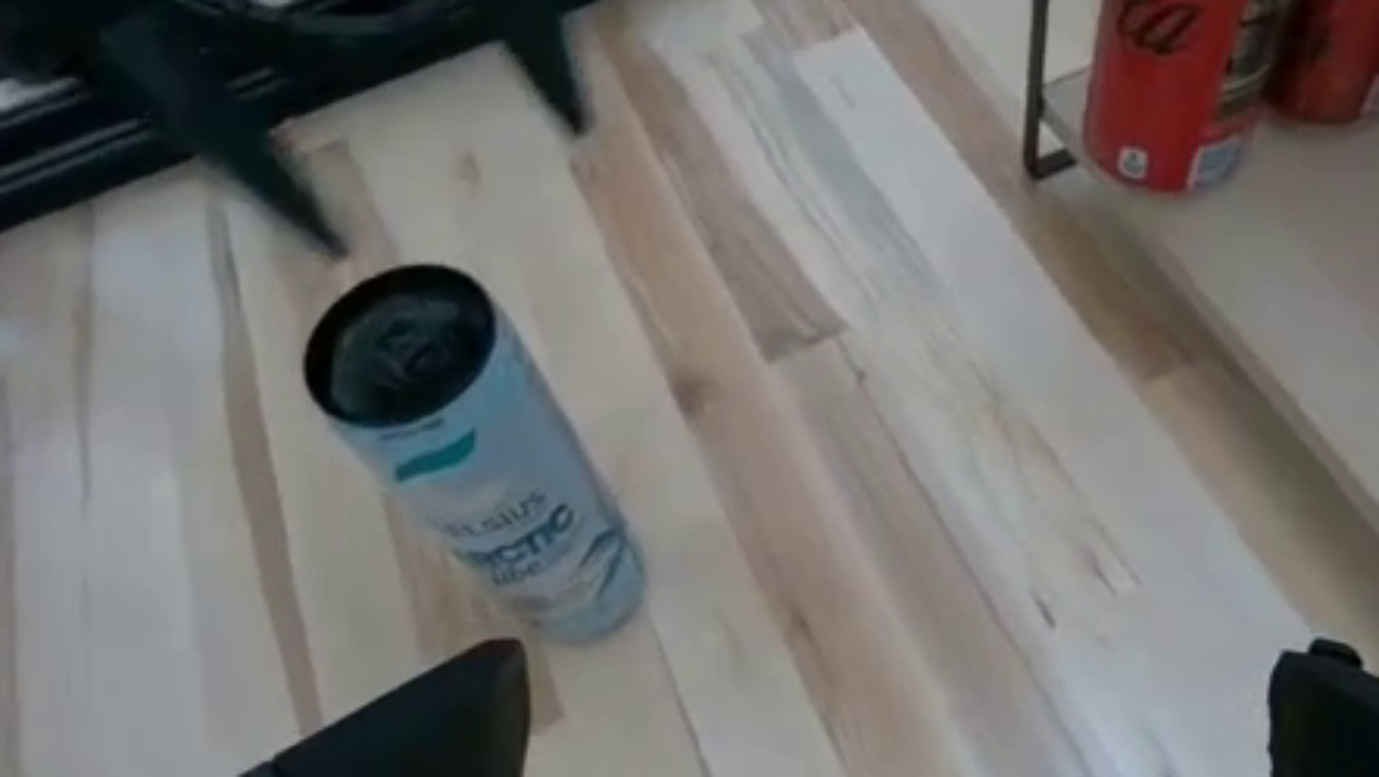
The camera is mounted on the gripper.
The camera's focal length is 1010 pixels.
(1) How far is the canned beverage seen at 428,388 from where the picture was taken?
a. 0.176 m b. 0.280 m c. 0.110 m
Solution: b
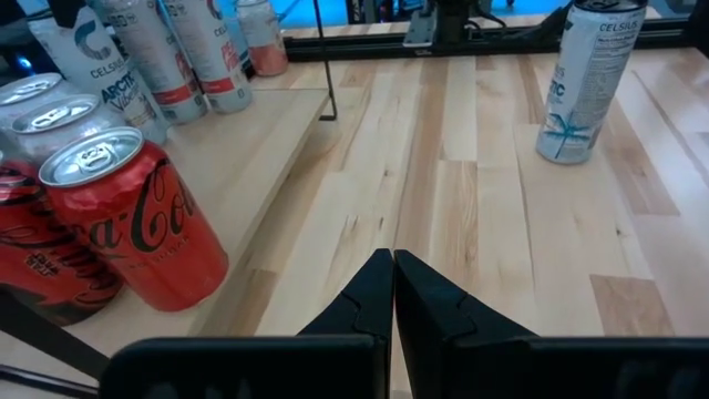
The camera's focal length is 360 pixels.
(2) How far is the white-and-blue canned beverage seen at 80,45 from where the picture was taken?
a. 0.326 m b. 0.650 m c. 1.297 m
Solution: a
